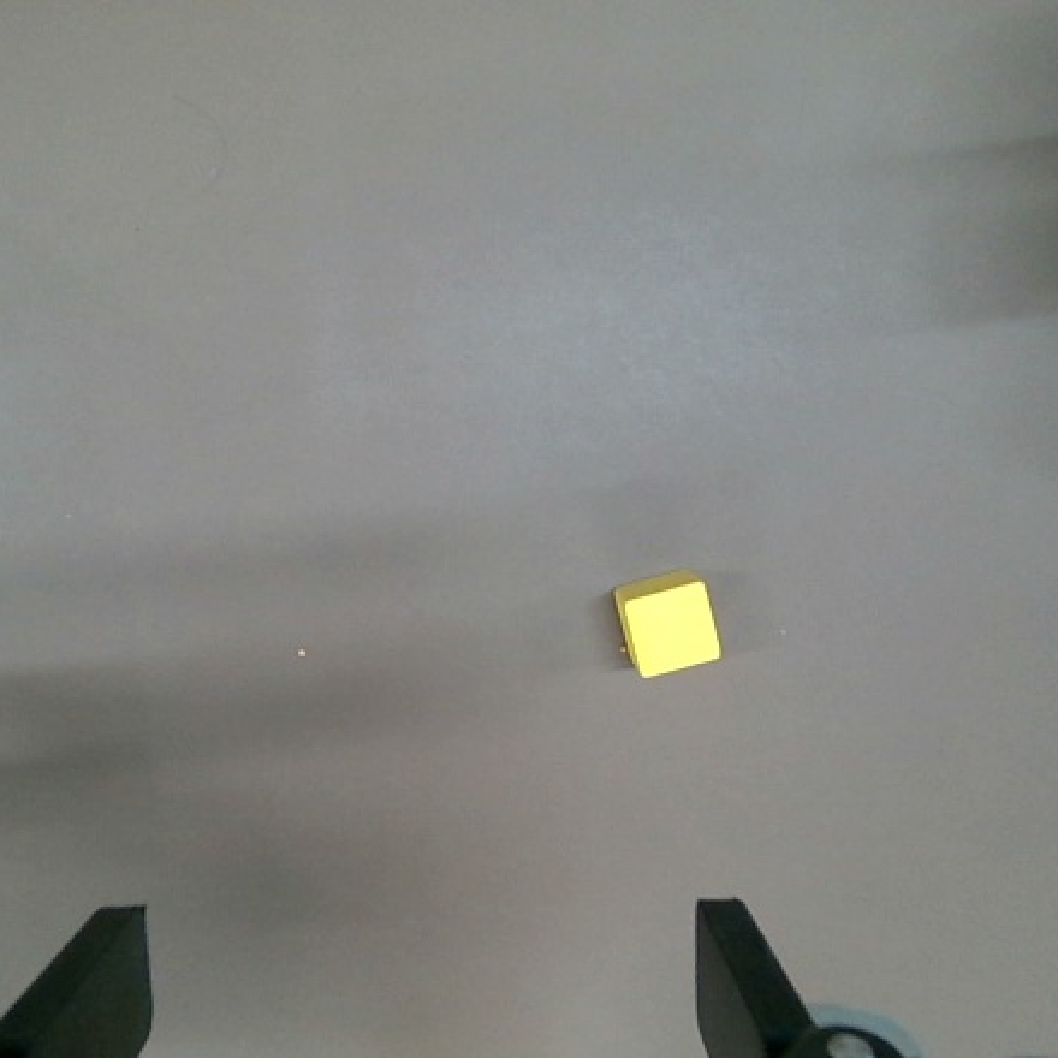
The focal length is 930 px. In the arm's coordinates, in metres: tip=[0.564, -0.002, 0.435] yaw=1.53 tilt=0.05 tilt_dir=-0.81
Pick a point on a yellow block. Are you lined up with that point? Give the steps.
Yellow block: at (662, 611)
Spot straight below the gripper: (484, 570)
Offset right in the picture ~ 0.106 m
Offset up in the picture ~ -0.020 m
Picture right, in the arm's axes = (cos(yaw), sin(yaw)) = (cos(1.53), sin(1.53)) = (0.041, 0.999)
Picture up, in the arm's axes = (-sin(yaw), cos(yaw)) = (-0.999, 0.041)
Move = offset right * picture right + offset up * picture up = 0.106 * (0.041, 0.999) + (-0.020) * (-0.999, 0.041) = (0.024, 0.105) m
Goal = tip + move = (0.564, -0.002) + (0.024, 0.105) = (0.588, 0.103) m
Length of the move = sqrt(0.024**2 + 0.105**2) = 0.108 m
Lined up (within 0.02 m)? 0.108 >= 0.02, so no
